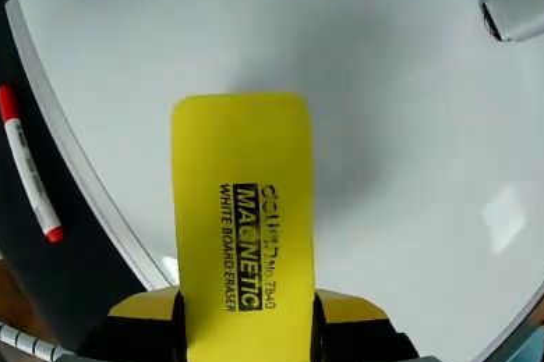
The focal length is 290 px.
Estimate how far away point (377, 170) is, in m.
0.177
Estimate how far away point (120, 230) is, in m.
0.184
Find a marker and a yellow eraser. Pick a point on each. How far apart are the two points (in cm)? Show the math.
Marker: pixel (32, 183), depth ~ 18.1 cm
Yellow eraser: pixel (243, 145), depth ~ 9.1 cm
Offset in the image plane ~ 16.4 cm
Depth offset = 18.1 - 9.1 = 9.0 cm
Total distance = sqrt(offset in the image plane**2 + depth offset**2) = sqrt(16.4**2 + 9.0**2) = 18.7 cm
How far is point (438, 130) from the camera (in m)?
0.175
